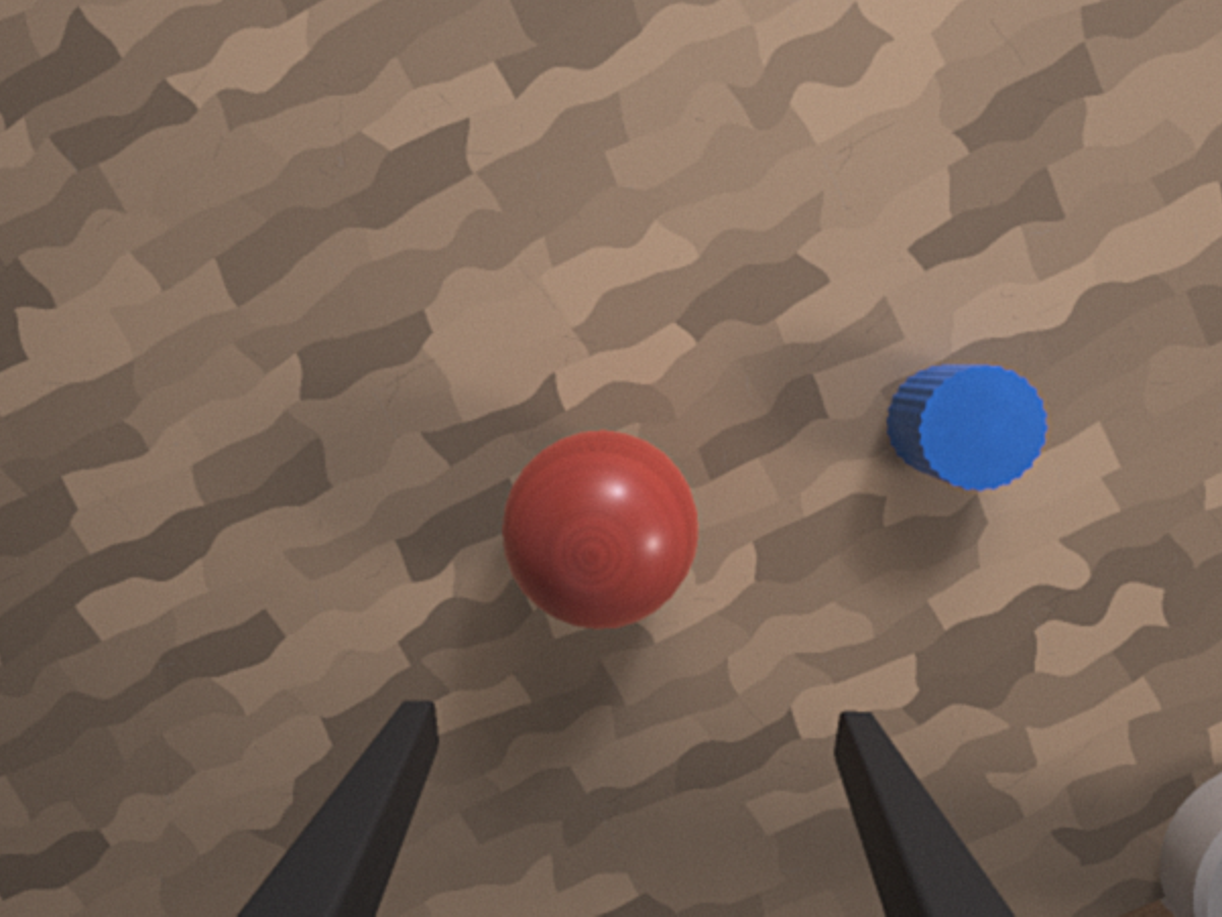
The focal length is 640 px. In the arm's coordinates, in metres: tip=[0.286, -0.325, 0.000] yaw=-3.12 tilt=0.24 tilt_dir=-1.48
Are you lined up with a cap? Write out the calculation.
Cap: pixel (968, 423)
Going straight down, the gripper lands at: (643, 591)
Error right in the picture ≈ 0.111 m
Error up in the picture ≈ 0.053 m
Picture right, in the arm's axes = (cos(yaw), sin(yaw)) = (cos(-3.12), sin(-3.12)) = (-1.000, -0.022)
Picture up, in the arm's axes = (-sin(yaw), cos(yaw)) = (0.022, -1.000)
Move = error right × picture right + error up × picture up = 0.111 × (-1.000, -0.022) + 0.053 × (0.022, -1.000) = (-0.110, -0.055) m
Goal = tip + move = (0.286, -0.325) + (-0.110, -0.055) = (0.176, -0.380) m
Length of the move = √((-0.110)² + (-0.055)²) = 0.123 m
Lined up (within 0.02 m)? 0.123 ≥ 0.02, so no
